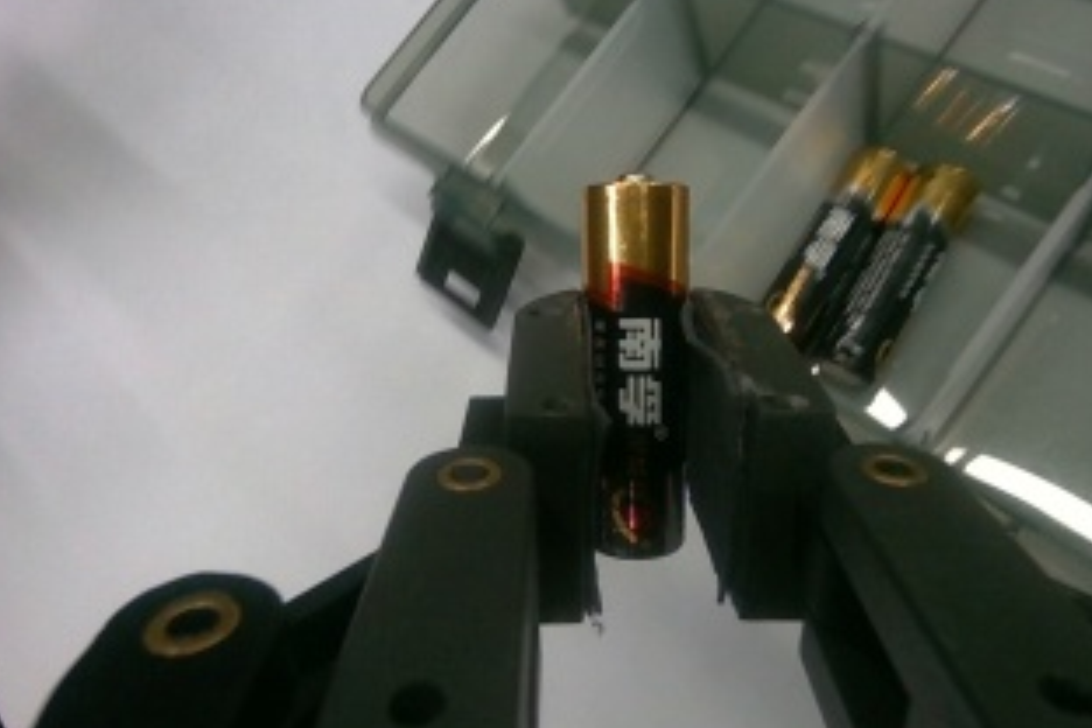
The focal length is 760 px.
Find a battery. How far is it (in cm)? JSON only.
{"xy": [635, 225], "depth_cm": 8.6}
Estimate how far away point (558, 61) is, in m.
0.218
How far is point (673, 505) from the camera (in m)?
0.095
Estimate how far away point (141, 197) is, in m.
0.264
